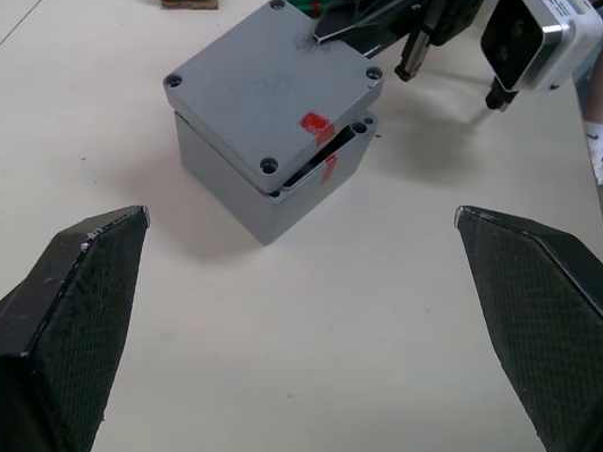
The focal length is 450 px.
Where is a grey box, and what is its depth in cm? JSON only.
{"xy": [264, 82], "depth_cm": 19.8}
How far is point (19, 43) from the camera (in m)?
0.308
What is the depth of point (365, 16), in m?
0.204
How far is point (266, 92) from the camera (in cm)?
19.6
